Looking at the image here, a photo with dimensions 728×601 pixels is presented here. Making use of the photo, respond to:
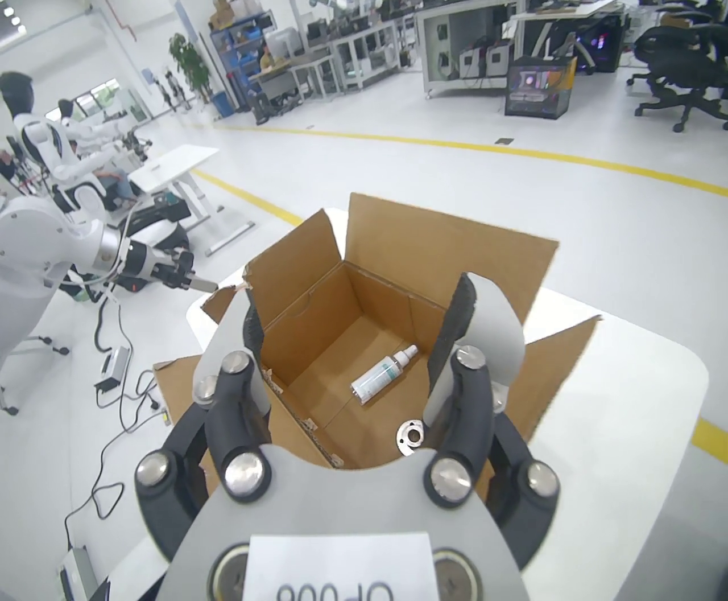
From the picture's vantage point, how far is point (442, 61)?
2.962m

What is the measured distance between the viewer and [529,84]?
2140 millimetres

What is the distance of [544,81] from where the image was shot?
2.054 metres

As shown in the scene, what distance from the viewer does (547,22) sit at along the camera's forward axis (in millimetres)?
2065

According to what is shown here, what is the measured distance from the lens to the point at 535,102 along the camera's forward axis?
217.4cm

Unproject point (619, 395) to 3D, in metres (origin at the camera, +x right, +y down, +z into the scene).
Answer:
(0.393, 0.156, 0.371)

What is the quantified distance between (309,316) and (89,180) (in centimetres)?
221.6

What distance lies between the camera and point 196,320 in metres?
0.760

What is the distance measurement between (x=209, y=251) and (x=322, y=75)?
4.029m

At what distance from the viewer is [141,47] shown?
461.5cm

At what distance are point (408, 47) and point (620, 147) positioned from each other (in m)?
4.284

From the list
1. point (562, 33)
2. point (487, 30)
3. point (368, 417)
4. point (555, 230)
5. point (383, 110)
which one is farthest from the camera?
point (383, 110)

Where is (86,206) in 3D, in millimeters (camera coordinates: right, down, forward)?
(-1815, -567, 1753)

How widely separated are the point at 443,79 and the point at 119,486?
440.4cm

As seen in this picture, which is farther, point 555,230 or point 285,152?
point 285,152

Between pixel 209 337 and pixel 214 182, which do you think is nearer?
pixel 209 337

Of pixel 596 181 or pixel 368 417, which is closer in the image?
pixel 368 417

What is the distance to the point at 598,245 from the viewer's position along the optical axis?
4.102 feet

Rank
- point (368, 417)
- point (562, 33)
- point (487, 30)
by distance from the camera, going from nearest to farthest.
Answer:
point (368, 417), point (562, 33), point (487, 30)

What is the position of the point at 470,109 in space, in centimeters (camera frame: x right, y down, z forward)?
(119.0, -184.5, 267.9)

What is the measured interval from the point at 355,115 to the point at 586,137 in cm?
266.4

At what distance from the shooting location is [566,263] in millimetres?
1236

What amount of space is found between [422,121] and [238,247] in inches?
89.93
